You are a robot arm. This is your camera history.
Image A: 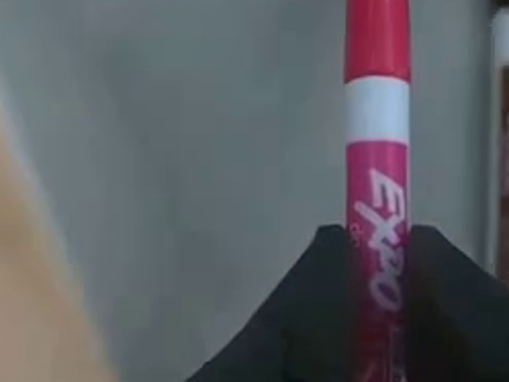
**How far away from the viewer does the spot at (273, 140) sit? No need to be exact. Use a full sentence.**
Relative to the camera, the spot at (273, 140) sits at a depth of 14 cm.

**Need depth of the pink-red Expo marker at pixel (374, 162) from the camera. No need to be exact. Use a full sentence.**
The range from the camera to the pink-red Expo marker at pixel (374, 162) is 10 cm.

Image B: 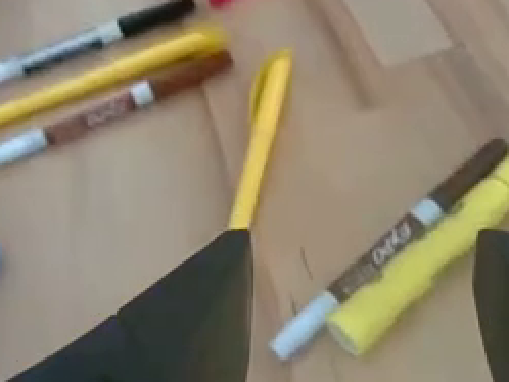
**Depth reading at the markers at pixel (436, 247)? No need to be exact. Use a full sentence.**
The markers at pixel (436, 247) are at a depth of 26 cm.

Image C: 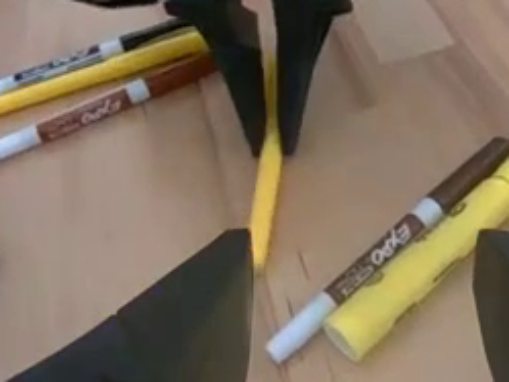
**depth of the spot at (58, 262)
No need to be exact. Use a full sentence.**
The z-distance from the camera to the spot at (58, 262) is 30 cm.

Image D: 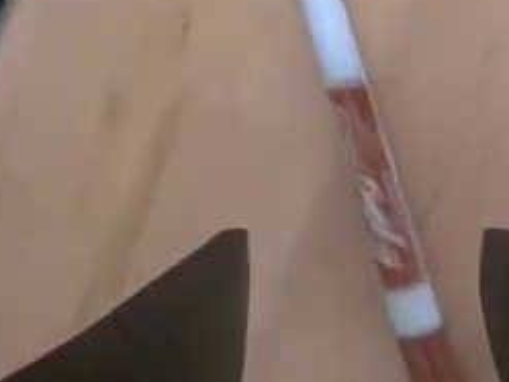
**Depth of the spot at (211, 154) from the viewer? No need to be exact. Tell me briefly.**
The spot at (211, 154) sits 18 cm from the camera.

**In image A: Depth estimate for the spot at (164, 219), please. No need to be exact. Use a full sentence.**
The range from the camera to the spot at (164, 219) is 14 cm.

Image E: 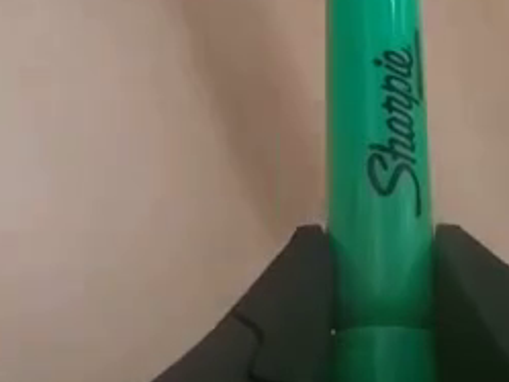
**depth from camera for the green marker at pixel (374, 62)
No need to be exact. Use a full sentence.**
The distance from the camera to the green marker at pixel (374, 62) comes out to 10 cm.

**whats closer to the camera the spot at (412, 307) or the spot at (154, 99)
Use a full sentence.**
Comparing how far the spot at (412, 307) and the spot at (154, 99) are from the camera, the nearer is the spot at (412, 307).

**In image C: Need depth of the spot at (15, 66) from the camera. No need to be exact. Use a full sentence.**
Seen from the camera, the spot at (15, 66) lies at a depth of 39 cm.

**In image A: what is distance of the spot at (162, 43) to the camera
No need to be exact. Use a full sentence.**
By my estimate, the spot at (162, 43) is 14 cm from the camera.

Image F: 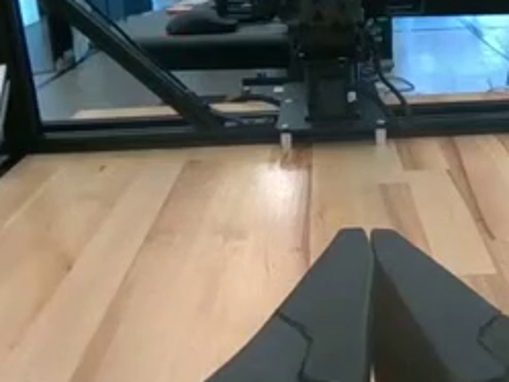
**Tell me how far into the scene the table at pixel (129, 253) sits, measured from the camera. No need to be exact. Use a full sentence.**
The z-distance from the camera to the table at pixel (129, 253) is 54 cm.

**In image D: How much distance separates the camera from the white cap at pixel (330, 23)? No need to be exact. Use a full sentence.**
The distance from the camera to the white cap at pixel (330, 23) is 16 cm.

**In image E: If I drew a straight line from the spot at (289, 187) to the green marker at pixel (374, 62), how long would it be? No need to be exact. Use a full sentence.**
The green marker at pixel (374, 62) lies at a distance from the spot at (289, 187) of about 11 cm.

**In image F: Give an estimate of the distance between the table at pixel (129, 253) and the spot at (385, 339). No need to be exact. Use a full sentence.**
From the table at pixel (129, 253) to the spot at (385, 339) it is 47 cm.

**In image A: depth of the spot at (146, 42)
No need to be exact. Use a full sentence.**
Relative to the camera, the spot at (146, 42) sits at a depth of 14 cm.

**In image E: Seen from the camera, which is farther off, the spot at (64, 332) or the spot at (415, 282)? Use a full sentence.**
Ranking the spot at (64, 332) and the spot at (415, 282) by depth, the farther comes out as the spot at (64, 332).

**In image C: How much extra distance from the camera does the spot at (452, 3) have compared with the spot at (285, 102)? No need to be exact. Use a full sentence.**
Behind the spot at (285, 102), at a greater camera distance, sits the spot at (452, 3), by 5 cm.

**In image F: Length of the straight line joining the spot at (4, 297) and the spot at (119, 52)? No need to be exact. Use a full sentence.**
distance from the spot at (4, 297) to the spot at (119, 52) is roughly 33 cm

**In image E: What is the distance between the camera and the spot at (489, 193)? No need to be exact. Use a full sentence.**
The camera sees the spot at (489, 193) at a depth of 22 cm.

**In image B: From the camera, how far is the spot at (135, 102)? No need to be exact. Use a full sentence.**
Looking through the camera, the spot at (135, 102) is about 35 cm away.

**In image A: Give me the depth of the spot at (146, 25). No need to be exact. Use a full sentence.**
The distance from the camera to the spot at (146, 25) is 13 cm.

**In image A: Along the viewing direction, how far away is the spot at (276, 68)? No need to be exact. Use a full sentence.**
The z-distance from the camera to the spot at (276, 68) is 14 cm.

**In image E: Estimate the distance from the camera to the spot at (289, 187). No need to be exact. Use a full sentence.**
Relative to the camera, the spot at (289, 187) sits at a depth of 21 cm.

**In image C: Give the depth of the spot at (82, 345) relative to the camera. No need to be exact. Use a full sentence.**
The range from the camera to the spot at (82, 345) is 7 cm.

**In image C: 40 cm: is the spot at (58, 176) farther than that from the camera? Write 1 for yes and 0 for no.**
0

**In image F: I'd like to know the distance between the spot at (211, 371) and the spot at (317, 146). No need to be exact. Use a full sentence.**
The segment joining the spot at (211, 371) and the spot at (317, 146) has a length of 39 cm.

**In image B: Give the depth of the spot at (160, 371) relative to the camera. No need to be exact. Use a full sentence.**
The distance between the lens and the spot at (160, 371) is 6 cm.

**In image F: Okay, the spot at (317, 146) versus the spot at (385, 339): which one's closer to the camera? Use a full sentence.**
When the spot at (317, 146) and the spot at (385, 339) are compared by distance to the camera, the closer is the spot at (385, 339).

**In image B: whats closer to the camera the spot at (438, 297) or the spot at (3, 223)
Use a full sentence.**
The spot at (438, 297) and the spot at (3, 223) differ in depth, and the closer of them is the spot at (438, 297).

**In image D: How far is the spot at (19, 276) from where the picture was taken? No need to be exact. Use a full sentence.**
Measured from the camera, the spot at (19, 276) is 20 cm away.

